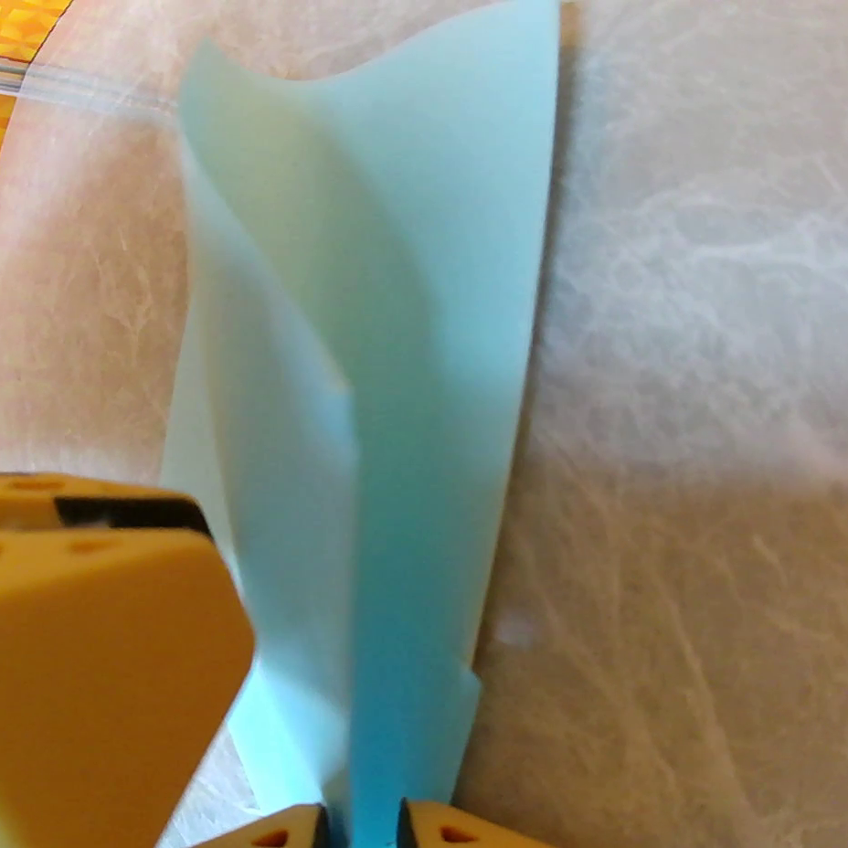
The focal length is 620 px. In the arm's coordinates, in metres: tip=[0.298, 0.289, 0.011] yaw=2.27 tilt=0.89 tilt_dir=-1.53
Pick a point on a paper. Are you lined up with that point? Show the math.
Paper: pixel (368, 209)
Where the gripper would land, going straight down: (370, 801)
Offset right in the image ~ 0.000 m
Offset up in the image ~ 0.097 m
Image right, in the arm's axes = (cos(yaw), sin(yaw)) = (cos(2.27), sin(2.27)) = (-0.644, 0.765)
Image up, in the arm's axes = (-sin(yaw), cos(yaw)) = (-0.765, -0.644)
Move = offset right * image right + offset up * image up = 0.000 * (-0.644, 0.765) + 0.097 * (-0.765, -0.644) = (-0.074, -0.062) m
New position = tip + move = (0.298, 0.289) + (-0.074, -0.062) = (0.224, 0.227) m
Distance to move = sqrt((-0.074)**2 + (-0.062)**2) = 0.097 m
Lined up (within 0.02 m)? 0.097 >= 0.02, so no
